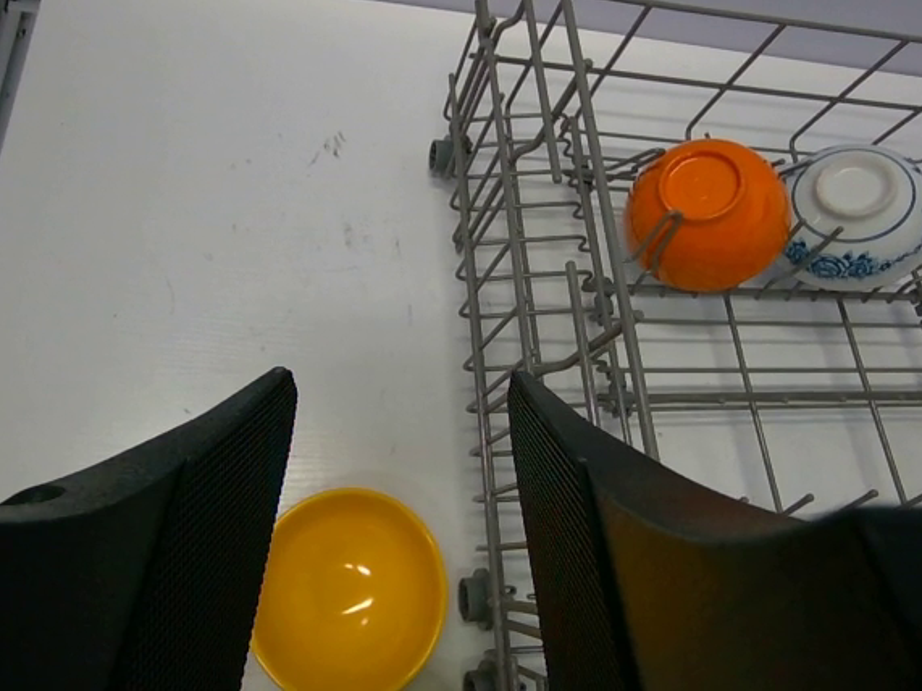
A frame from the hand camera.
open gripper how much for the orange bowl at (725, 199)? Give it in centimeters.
That'd be about 10.7 cm.

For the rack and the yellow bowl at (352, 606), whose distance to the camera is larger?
The rack, it's more distant.

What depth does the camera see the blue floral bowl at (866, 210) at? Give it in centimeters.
That's 43.9 cm.

